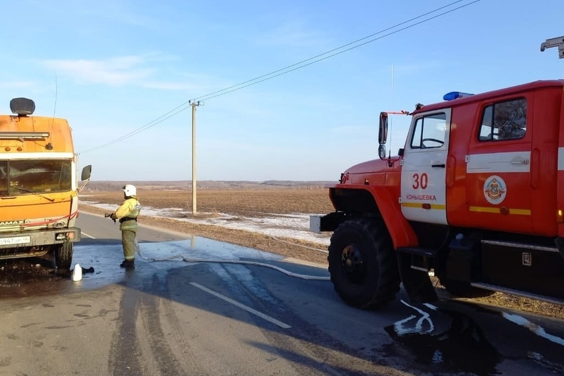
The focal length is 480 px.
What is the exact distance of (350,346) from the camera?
5.33 meters

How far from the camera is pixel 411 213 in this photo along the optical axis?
658 cm

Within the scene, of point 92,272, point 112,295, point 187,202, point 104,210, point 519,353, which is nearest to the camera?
point 519,353

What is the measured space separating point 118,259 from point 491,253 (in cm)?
873

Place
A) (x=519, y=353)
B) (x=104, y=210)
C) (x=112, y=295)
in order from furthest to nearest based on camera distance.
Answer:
(x=104, y=210), (x=112, y=295), (x=519, y=353)

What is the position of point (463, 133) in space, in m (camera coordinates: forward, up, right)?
(5.90, 0.65, 2.19)

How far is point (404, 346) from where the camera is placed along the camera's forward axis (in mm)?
5364

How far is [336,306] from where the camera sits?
7.06 metres

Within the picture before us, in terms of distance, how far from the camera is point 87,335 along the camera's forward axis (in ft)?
18.3

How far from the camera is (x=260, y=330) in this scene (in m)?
5.83

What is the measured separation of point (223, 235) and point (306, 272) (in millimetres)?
8126

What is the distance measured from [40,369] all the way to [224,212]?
94.8 ft

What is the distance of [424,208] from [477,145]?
1079mm

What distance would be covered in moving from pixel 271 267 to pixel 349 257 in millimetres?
3413

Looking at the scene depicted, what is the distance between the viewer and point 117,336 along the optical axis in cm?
557

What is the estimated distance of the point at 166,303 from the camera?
282 inches

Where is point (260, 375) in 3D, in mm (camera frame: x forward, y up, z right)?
(4456, -1764, -200)

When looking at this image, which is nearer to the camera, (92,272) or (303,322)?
(303,322)

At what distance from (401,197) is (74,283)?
604 cm

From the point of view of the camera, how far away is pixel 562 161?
4.69 meters

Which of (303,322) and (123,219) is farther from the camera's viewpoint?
(123,219)

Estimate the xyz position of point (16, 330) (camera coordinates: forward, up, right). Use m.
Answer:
(5.79, -1.78, -3.32)

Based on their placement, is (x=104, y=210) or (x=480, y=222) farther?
(x=104, y=210)
